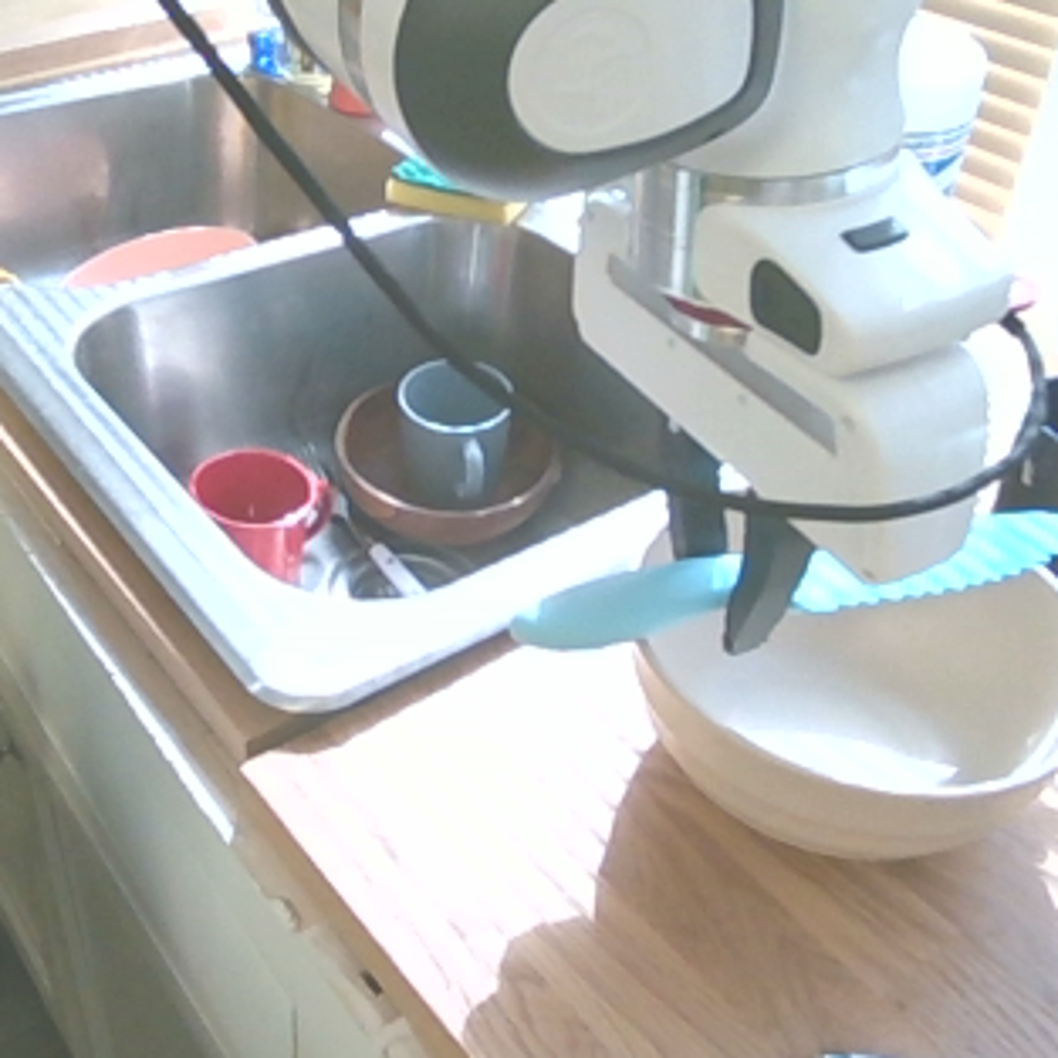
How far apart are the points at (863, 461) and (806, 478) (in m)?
0.04
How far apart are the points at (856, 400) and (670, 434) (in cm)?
14.4
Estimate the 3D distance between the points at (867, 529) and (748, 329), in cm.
7.2
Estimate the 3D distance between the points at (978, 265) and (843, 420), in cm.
6.0
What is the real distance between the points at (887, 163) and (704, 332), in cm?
9.1
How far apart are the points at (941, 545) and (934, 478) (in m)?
0.03
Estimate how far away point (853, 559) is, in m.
0.42
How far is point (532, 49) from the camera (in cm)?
33.7
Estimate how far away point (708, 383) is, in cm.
47.9
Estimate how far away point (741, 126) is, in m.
0.39
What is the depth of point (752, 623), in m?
0.51
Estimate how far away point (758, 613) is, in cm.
51.0
